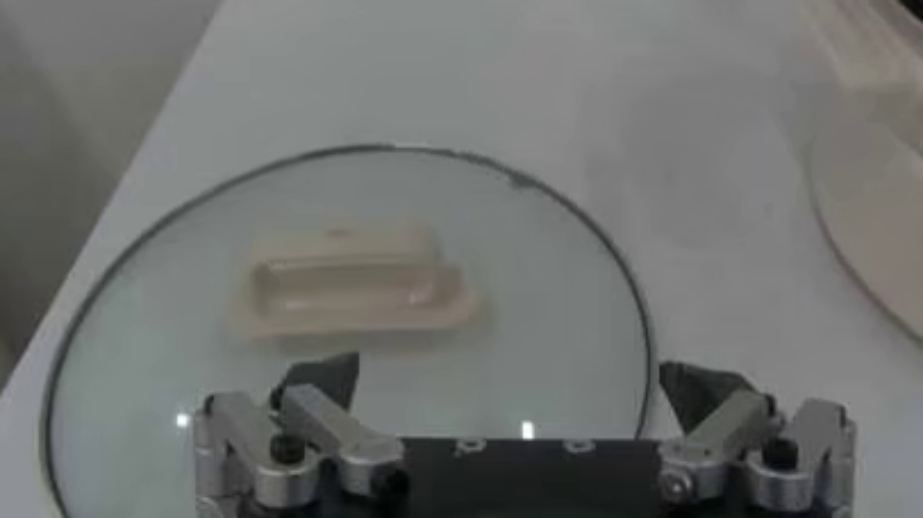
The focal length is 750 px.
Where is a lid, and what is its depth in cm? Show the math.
Location: (505, 355)
Edges: (45, 464), (606, 237)
Apparent size = √((606 − 45)² + (464 − 237)²) = 605 px
Actual size ≈ 28.6 cm
Depth = focal length × actual size / apparent size = 750 × 28.6 / 605 = 35.5 cm
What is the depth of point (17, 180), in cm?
77.5
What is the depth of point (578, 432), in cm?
32.4
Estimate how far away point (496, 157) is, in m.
0.467
